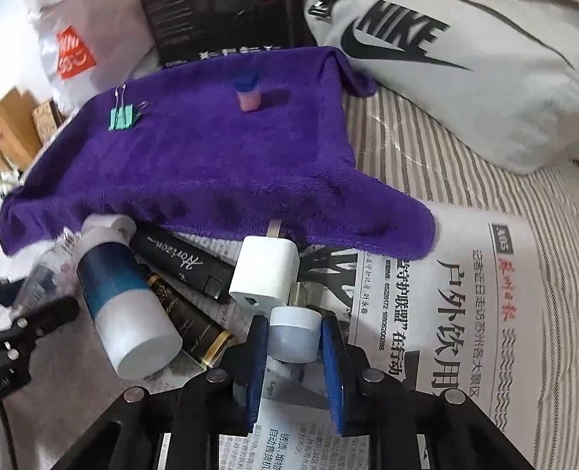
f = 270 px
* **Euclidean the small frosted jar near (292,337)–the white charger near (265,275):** 0.029 m
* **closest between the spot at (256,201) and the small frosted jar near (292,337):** The small frosted jar near (292,337)
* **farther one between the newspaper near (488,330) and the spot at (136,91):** The spot at (136,91)
